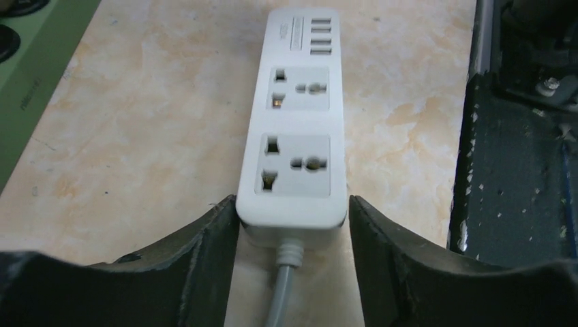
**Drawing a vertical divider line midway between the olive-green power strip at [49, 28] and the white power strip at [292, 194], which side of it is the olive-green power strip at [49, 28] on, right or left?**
left

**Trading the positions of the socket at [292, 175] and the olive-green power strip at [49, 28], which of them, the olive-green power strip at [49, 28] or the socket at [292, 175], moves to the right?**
the olive-green power strip

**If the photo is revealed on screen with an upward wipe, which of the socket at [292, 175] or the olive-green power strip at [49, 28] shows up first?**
the socket

